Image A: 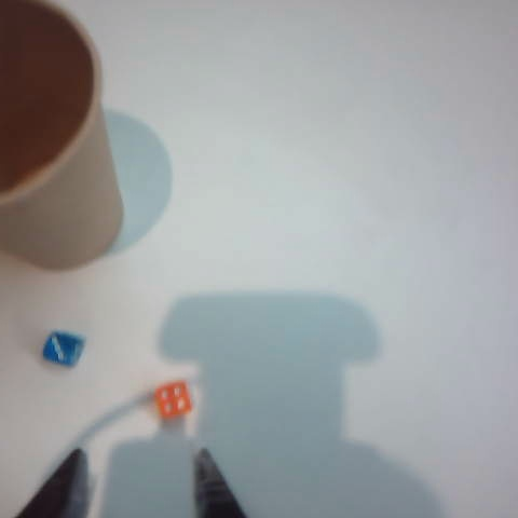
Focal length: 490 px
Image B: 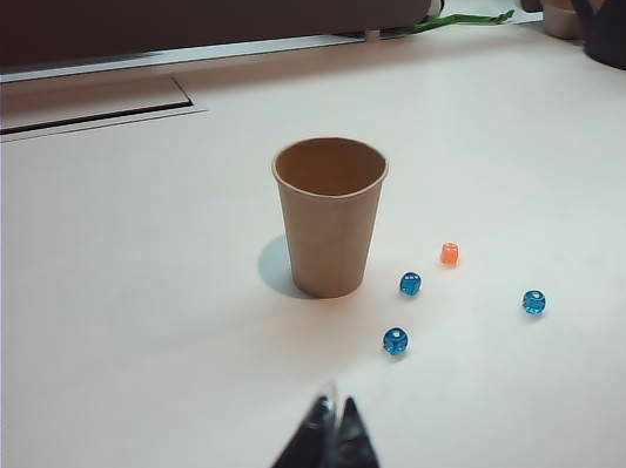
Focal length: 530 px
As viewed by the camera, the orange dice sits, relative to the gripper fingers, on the right.
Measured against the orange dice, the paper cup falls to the left in the image.
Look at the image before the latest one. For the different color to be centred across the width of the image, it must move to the right.
